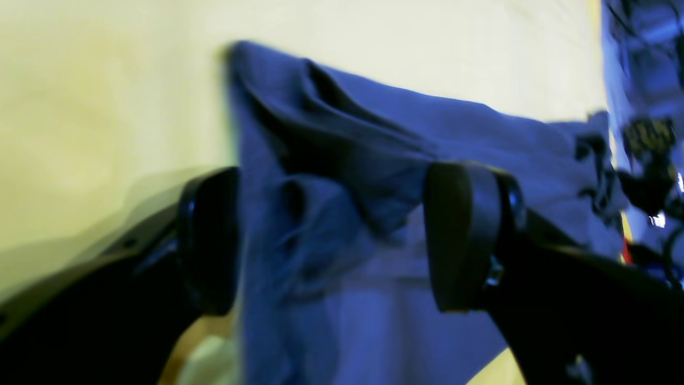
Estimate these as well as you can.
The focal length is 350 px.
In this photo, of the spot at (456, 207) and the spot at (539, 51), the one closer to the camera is the spot at (456, 207).
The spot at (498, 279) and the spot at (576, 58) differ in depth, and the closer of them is the spot at (498, 279).
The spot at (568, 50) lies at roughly 0.46 m from the camera.
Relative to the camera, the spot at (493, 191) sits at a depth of 0.08 m.
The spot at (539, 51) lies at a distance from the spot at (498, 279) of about 0.38 m.
